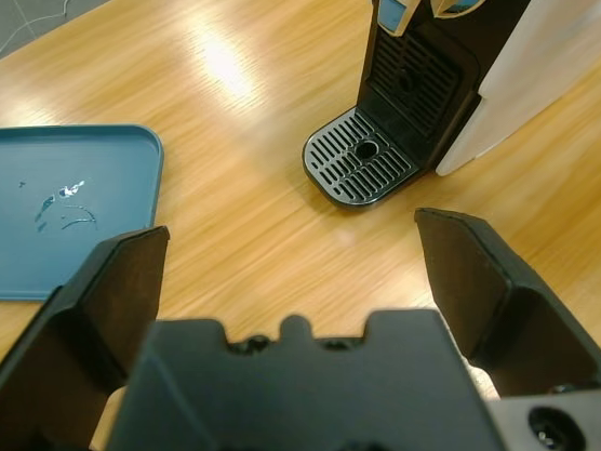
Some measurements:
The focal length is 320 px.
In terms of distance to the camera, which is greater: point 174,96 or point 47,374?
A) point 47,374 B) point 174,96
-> B)
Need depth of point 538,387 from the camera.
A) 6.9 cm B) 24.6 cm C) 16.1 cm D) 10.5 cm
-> A)
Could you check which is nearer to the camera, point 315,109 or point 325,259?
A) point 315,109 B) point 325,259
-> B)
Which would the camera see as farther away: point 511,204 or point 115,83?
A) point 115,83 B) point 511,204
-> A)
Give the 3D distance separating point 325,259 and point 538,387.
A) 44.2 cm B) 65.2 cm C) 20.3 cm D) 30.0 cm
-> C)
